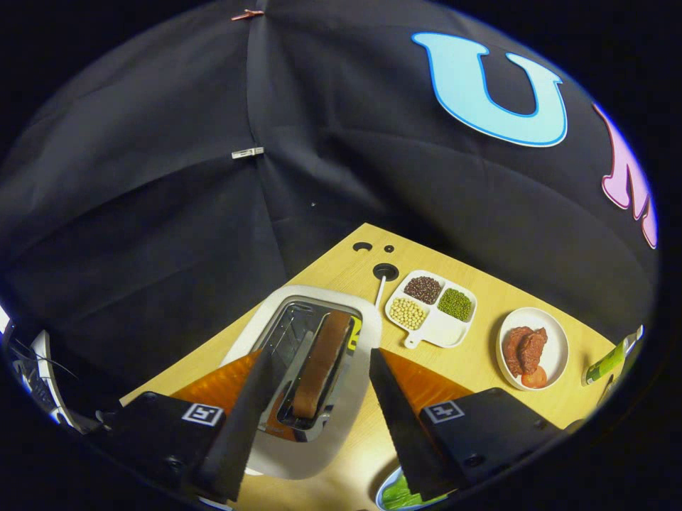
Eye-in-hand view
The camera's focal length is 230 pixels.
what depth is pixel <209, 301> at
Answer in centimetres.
roughly 69.6 centimetres
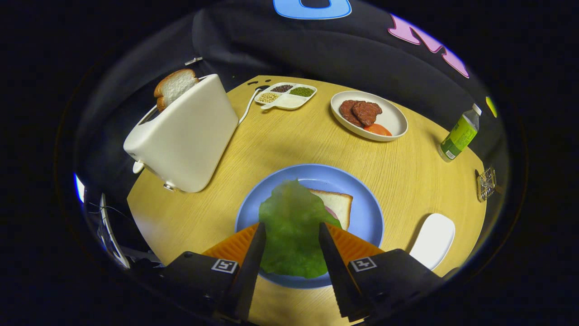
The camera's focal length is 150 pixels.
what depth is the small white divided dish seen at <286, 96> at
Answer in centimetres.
roughly 36.6 centimetres
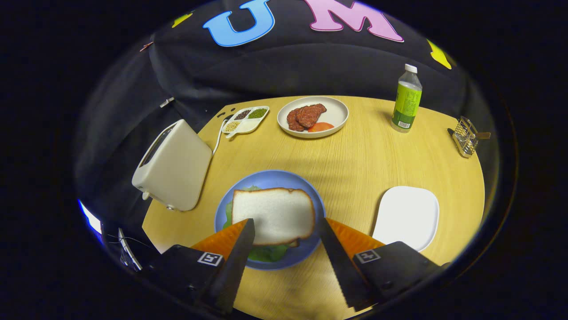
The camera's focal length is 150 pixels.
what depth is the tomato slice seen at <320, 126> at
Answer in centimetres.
roughly 35.7 centimetres
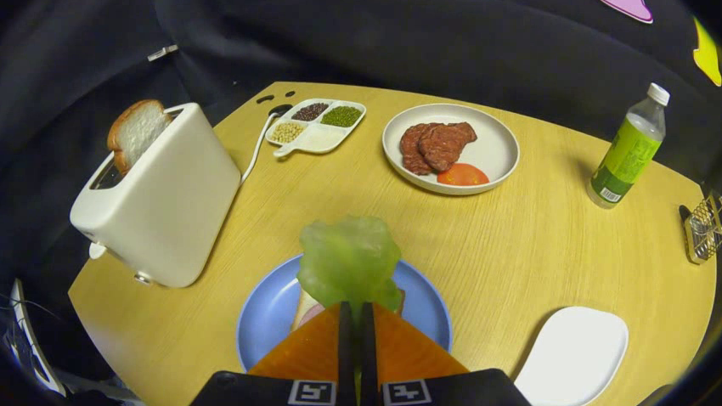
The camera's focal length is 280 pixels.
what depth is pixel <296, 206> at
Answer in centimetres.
roughly 37.1 centimetres
